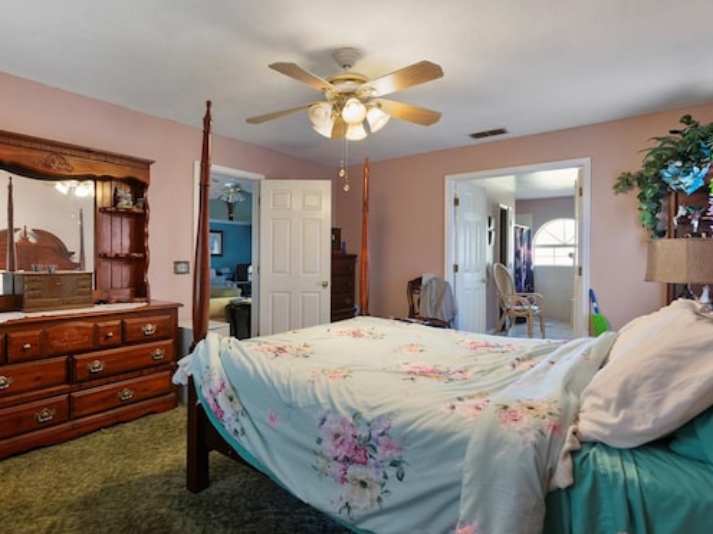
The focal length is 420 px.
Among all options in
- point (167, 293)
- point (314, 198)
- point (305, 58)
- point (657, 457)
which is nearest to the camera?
point (657, 457)

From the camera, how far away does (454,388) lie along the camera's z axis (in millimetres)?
1574

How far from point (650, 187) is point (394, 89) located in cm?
225

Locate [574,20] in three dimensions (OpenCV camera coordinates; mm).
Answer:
(1100, -1261, 2258)

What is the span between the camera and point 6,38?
2.17 m

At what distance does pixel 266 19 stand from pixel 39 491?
2641mm

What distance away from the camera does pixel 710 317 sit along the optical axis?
1411 mm

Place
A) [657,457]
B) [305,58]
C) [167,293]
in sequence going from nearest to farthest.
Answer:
[657,457], [305,58], [167,293]

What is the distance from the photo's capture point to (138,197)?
333 cm

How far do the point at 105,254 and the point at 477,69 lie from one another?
2.99 metres

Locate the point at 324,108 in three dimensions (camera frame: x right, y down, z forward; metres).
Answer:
(-0.20, -0.95, 2.49)

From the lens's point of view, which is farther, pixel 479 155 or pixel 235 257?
pixel 235 257

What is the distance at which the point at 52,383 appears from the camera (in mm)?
2449

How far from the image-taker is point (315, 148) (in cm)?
470

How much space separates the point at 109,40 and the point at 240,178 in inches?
89.0

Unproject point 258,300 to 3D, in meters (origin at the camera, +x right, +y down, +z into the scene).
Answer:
(-1.07, 0.36, 4.42)

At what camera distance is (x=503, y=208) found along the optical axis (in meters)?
6.95

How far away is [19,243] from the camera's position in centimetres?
267

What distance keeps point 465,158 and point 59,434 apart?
4368 mm

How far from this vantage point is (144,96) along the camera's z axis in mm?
3064

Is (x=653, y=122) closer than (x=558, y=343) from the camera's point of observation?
No

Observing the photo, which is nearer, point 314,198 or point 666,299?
point 666,299

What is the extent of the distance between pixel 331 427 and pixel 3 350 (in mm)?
2099
